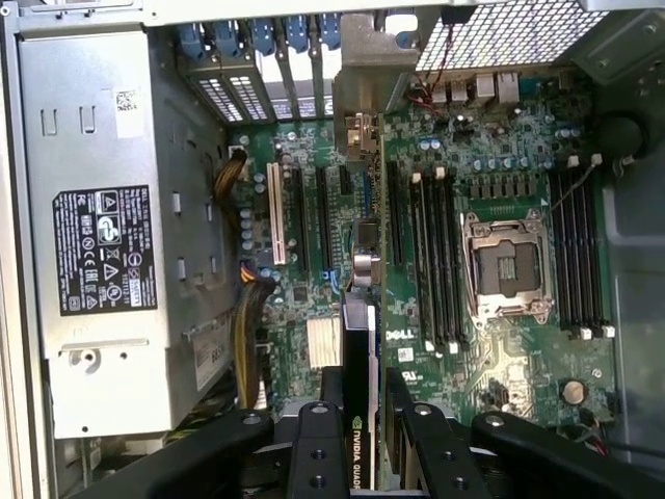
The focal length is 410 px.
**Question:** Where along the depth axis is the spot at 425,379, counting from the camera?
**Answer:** 14.1 in

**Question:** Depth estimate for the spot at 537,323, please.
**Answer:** 14.1 in

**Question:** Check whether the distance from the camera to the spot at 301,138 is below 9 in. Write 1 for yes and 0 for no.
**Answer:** 0

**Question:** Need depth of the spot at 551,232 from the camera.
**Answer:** 14.1 in

